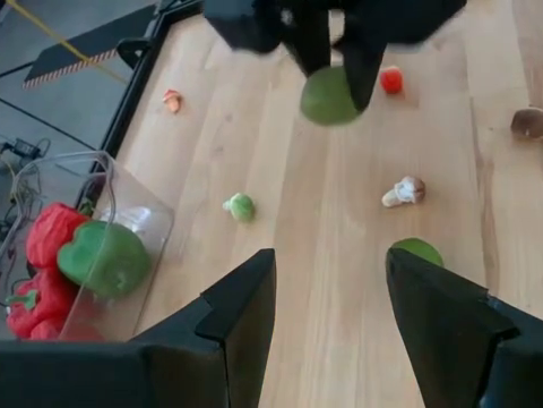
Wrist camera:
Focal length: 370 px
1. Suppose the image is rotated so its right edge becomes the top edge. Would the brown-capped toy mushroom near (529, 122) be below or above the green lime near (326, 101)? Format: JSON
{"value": "above"}
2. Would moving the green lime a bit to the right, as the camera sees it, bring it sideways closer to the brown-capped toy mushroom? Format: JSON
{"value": "yes"}
